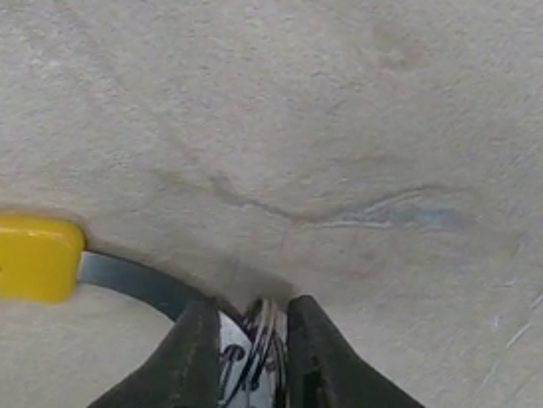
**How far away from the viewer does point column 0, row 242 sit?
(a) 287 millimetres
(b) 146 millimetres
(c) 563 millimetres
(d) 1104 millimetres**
(b) 146 millimetres

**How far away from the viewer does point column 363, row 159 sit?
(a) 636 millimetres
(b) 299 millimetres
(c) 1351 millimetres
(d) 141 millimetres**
(d) 141 millimetres

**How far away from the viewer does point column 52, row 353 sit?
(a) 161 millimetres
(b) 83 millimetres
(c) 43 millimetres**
(a) 161 millimetres

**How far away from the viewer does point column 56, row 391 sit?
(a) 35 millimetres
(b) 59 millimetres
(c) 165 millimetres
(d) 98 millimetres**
(c) 165 millimetres

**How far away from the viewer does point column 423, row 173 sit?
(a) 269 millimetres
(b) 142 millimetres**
(b) 142 millimetres

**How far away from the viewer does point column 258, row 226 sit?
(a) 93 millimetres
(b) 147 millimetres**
(b) 147 millimetres

